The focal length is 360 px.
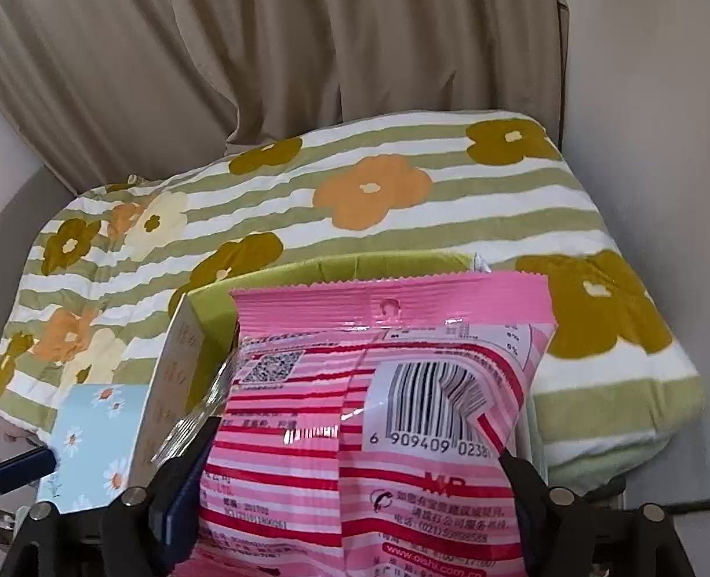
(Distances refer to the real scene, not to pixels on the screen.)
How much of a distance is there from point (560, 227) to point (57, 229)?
1652 millimetres

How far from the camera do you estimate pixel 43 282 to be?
90.8cm

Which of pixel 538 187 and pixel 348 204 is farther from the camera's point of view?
pixel 348 204

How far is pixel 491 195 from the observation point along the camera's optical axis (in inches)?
27.34

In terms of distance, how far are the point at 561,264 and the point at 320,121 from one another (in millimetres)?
1039

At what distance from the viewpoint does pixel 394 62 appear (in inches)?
41.44

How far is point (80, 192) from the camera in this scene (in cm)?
131.7

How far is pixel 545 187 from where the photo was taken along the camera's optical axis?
669mm

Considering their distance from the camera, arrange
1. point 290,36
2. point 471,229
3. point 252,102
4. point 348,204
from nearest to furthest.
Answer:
point 471,229 < point 348,204 < point 290,36 < point 252,102

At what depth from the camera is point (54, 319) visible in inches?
31.80

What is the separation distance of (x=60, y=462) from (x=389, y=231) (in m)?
0.740

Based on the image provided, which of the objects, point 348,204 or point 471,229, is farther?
point 348,204

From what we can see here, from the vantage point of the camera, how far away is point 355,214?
76.8cm

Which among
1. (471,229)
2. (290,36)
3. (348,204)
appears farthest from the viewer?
(290,36)

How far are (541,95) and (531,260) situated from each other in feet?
2.793

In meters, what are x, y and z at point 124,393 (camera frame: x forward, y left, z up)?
(0.418, 0.332, -0.143)

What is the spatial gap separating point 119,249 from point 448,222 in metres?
1.035

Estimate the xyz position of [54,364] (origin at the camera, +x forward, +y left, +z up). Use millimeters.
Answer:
(715, 843, -184)

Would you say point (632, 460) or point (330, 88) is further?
point (330, 88)

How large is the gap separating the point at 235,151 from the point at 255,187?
39.5cm

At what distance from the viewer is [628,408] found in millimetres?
334

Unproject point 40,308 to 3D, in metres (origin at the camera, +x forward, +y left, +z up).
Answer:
(0.843, 1.047, -0.027)

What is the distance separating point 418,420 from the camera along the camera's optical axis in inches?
3.33
